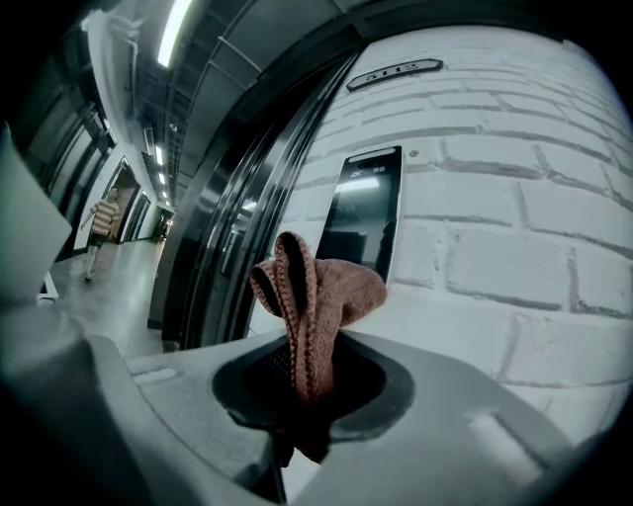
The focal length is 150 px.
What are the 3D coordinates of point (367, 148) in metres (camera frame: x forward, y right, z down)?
(0.186, 0.073, -0.150)

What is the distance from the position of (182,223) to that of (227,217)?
123.0 centimetres

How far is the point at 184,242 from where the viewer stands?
1533 millimetres

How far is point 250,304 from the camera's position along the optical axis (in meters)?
0.22

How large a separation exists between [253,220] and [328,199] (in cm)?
12.6

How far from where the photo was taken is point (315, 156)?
0.839 feet

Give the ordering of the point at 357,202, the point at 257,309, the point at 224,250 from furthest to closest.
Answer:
the point at 224,250 > the point at 257,309 > the point at 357,202

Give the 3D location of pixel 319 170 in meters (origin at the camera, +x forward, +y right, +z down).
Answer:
(0.232, 0.005, -0.137)

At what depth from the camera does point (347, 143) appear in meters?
0.21

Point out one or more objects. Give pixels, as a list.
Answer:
- brown cloth [317,292]

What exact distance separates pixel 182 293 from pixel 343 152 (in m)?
2.21

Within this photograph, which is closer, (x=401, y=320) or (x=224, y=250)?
(x=401, y=320)

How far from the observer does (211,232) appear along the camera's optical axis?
1.05 metres

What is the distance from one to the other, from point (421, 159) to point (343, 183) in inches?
3.80

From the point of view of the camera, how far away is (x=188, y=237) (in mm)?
1558

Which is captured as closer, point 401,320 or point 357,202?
point 401,320

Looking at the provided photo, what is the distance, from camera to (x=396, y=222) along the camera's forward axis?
0.11m

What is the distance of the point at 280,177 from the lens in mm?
250
